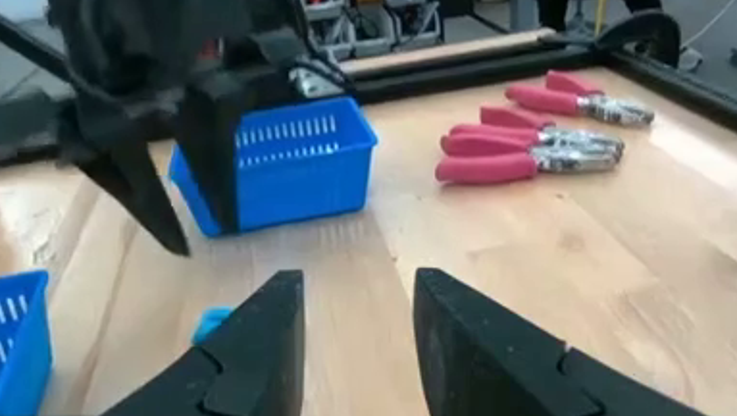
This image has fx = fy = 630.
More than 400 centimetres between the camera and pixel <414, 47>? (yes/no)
No.
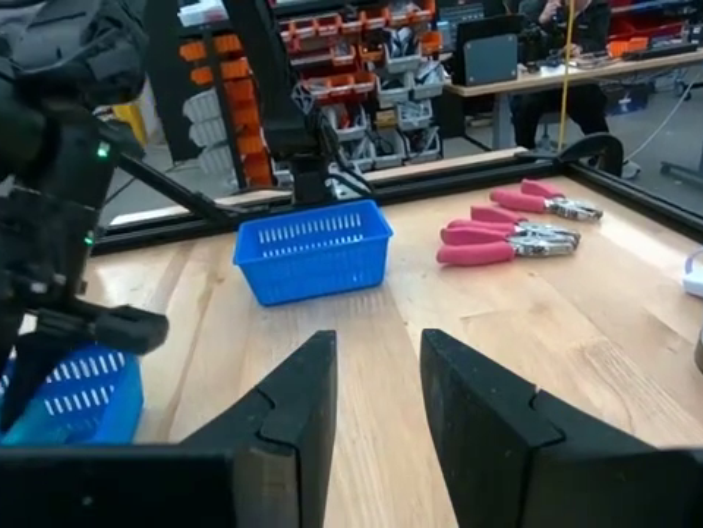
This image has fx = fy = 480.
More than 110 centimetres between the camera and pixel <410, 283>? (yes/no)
No.
